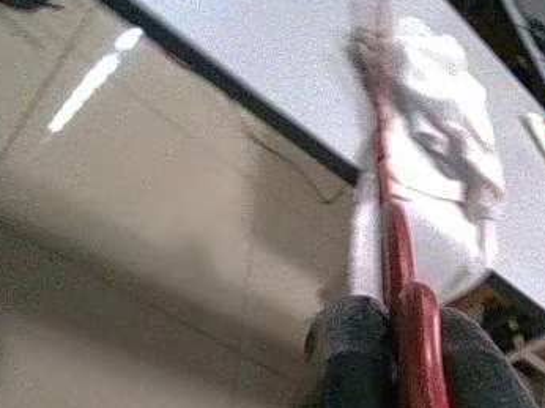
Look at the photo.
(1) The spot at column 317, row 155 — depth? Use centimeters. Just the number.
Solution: 43.1
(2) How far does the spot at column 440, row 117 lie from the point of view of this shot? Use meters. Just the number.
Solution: 0.511
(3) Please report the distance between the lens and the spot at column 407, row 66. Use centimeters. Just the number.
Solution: 52.5
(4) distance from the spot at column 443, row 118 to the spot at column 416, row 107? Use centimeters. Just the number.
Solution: 2.3
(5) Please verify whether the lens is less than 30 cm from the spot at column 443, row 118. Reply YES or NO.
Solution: NO.
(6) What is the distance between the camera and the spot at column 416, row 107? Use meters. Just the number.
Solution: 0.516
